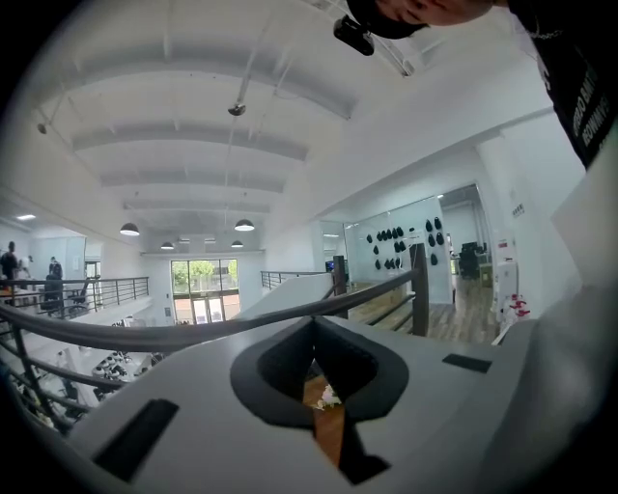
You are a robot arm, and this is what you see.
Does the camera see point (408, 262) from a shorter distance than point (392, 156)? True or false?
false
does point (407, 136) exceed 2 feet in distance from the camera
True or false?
true
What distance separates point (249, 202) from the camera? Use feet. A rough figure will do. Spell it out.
seventeen feet
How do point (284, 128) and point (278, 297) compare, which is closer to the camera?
point (278, 297)
